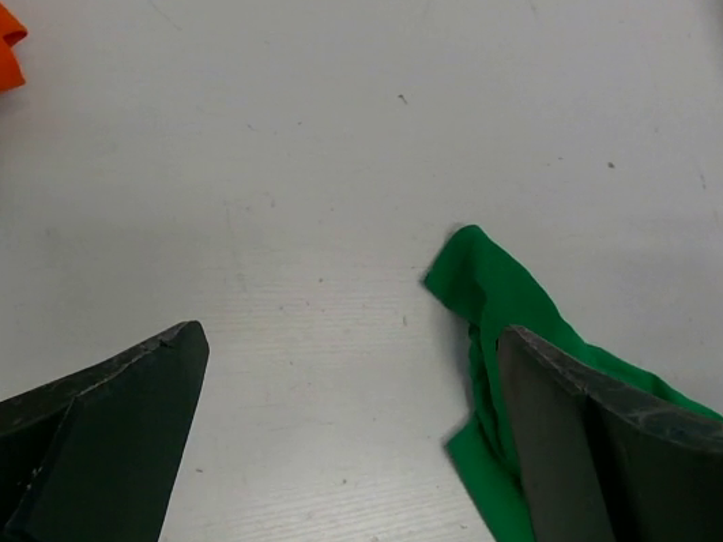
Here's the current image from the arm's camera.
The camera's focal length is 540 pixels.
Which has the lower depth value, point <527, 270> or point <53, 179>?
point <53, 179>
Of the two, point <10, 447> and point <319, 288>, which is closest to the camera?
point <10, 447>
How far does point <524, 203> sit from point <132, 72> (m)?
0.314
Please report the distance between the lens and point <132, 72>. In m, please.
0.367
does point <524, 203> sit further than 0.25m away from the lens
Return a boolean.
True
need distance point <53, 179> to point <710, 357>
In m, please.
0.545
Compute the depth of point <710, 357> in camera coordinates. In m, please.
0.474
